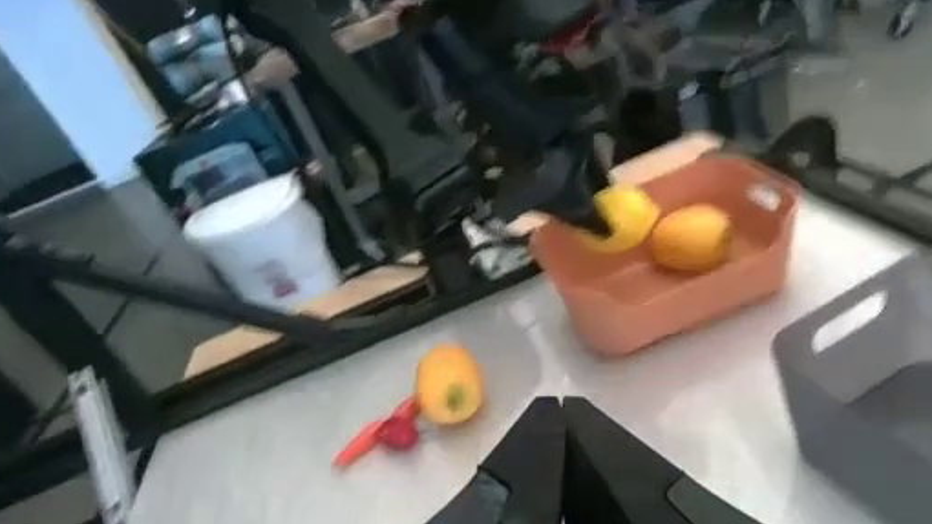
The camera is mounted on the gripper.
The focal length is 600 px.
Which direction, right or left, gets the orange-brown plastic bin at (x=638, y=320) over to the fruit at (x=446, y=369)? Left
With the gripper fingers opening to 95 millimeters, is the fruit at (x=446, y=369) too wide to fit between them? Return a boolean. False
